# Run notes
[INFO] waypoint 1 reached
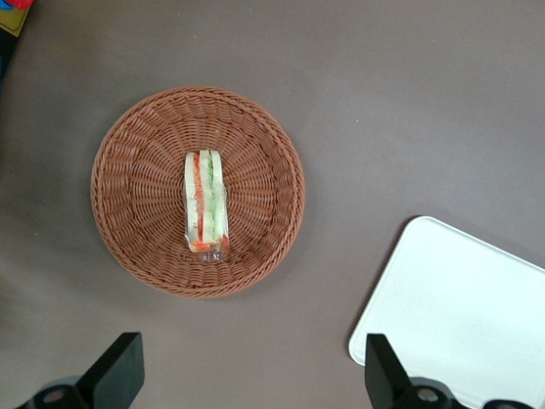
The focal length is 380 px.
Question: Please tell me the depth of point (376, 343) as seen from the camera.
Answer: 13.2 cm.

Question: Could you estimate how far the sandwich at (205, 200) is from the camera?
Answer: 50.1 cm.

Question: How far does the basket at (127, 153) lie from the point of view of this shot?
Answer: 55.0 cm.

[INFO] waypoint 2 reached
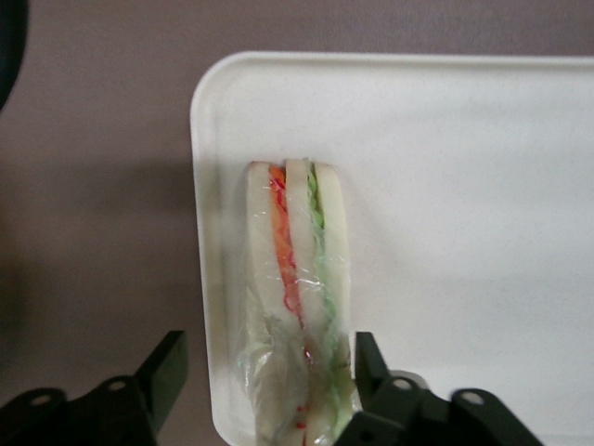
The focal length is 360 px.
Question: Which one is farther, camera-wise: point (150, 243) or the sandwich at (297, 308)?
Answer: Point (150, 243).

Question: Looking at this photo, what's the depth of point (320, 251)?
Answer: 16.9 cm.

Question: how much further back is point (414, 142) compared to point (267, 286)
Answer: 4.1 cm.

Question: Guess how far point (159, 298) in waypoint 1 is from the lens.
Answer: 59.9 cm.

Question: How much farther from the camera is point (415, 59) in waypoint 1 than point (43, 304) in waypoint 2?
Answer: 32.8 cm.

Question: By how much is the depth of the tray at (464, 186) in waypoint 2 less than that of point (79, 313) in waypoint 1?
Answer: 39.0 cm.

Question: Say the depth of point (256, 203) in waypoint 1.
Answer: 57.6 cm.

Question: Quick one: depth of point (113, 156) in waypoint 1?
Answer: 53.3 cm.

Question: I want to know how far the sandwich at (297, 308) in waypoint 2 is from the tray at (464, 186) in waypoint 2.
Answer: 12.4 cm.

